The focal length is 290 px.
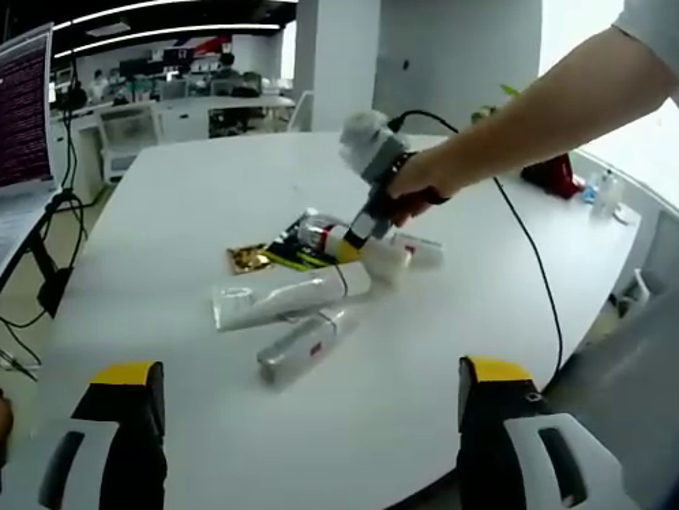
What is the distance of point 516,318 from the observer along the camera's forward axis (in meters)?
0.351

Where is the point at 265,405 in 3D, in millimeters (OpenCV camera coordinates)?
(-64, 139, 233)

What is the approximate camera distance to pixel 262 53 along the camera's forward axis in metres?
5.167

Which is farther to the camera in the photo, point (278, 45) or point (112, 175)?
point (278, 45)

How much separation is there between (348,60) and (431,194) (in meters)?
2.910

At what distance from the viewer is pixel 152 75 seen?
3684mm

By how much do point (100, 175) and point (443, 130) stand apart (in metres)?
3.605

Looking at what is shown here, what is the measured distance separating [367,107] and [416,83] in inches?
28.33

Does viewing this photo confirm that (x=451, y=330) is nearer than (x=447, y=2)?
Yes

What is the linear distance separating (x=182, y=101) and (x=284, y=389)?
10.735 ft

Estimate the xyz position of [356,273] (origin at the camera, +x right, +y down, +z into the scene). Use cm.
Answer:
(2.1, 2.3, 36.0)

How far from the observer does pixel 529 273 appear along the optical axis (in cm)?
44.4

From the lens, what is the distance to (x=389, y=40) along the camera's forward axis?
9.838 ft

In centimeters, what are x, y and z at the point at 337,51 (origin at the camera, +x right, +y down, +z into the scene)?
(2.7, -203.9, 239.0)

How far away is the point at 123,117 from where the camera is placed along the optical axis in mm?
1312

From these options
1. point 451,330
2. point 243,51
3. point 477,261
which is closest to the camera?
point 451,330

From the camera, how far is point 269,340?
0.296 metres

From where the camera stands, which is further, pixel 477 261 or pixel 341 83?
pixel 341 83

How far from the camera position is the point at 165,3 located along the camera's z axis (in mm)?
2932

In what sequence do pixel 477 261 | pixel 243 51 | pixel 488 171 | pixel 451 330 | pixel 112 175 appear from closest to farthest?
pixel 488 171 → pixel 451 330 → pixel 477 261 → pixel 112 175 → pixel 243 51

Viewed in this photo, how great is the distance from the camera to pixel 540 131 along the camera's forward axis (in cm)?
21.6

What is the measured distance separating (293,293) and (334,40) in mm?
2934

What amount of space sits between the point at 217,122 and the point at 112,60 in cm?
407.2
